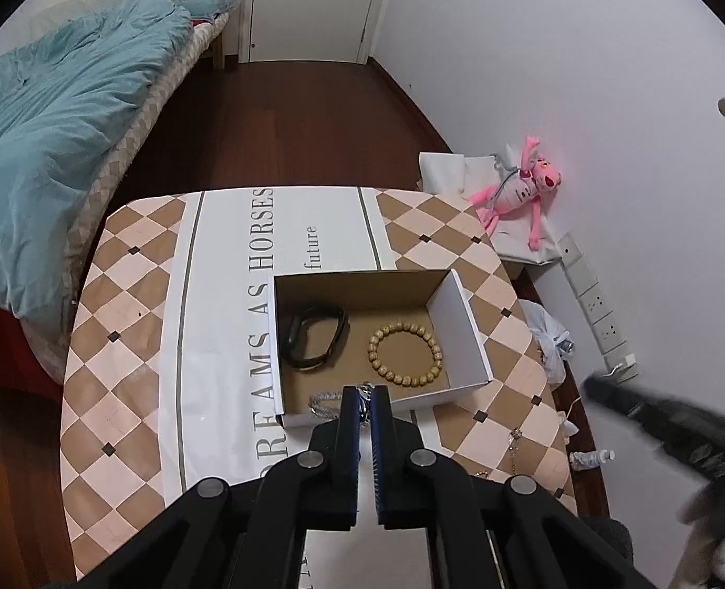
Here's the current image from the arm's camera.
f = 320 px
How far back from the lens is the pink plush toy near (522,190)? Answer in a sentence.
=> The depth of the pink plush toy near (522,190) is 81.5 centimetres.
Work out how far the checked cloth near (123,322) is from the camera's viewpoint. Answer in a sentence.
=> In this image, the depth of the checked cloth near (123,322) is roughly 28.2 centimetres.
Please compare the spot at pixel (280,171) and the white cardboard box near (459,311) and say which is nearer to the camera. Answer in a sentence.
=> Looking at the spot at pixel (280,171) and the white cardboard box near (459,311), what sits nearer the lens is the white cardboard box near (459,311).
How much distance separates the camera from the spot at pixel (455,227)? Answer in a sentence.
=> The spot at pixel (455,227) sits 45.8 centimetres from the camera.
